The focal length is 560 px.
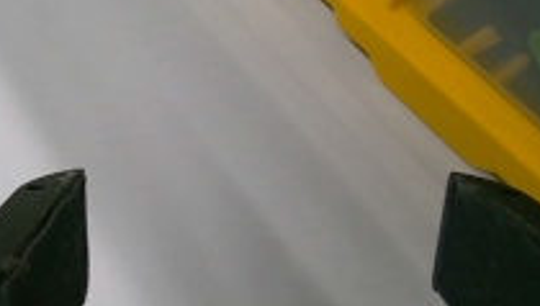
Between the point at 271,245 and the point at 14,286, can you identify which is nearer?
the point at 14,286

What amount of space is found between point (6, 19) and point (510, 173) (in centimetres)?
21.7

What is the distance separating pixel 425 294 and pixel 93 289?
0.363 feet

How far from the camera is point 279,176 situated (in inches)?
8.07

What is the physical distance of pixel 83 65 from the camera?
0.232 meters

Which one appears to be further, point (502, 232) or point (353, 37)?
point (353, 37)

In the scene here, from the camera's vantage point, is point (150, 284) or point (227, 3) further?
point (227, 3)

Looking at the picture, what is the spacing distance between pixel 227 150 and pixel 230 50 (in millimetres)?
47

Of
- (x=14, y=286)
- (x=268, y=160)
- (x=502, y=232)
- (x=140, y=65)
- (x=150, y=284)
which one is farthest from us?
(x=140, y=65)

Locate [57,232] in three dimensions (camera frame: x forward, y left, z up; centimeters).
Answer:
(8.3, 3.3, -1.2)

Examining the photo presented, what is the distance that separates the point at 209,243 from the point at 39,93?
0.099 meters

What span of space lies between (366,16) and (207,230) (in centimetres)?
9.7

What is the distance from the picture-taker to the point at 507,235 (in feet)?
0.288

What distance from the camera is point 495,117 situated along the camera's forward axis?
19.2cm

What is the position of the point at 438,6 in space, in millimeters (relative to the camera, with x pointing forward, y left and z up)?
(194, -55, 49)

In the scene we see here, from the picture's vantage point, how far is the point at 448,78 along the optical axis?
7.80 inches

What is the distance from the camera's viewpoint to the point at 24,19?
0.245m

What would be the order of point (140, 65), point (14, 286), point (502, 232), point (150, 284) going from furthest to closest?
point (140, 65)
point (150, 284)
point (502, 232)
point (14, 286)

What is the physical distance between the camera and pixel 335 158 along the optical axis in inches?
8.19

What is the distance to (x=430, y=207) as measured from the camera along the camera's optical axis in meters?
0.199

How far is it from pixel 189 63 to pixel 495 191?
157 millimetres

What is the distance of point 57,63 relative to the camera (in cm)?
23.3

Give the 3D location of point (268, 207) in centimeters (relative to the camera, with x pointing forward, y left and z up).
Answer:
(20.0, 0.1, -1.9)
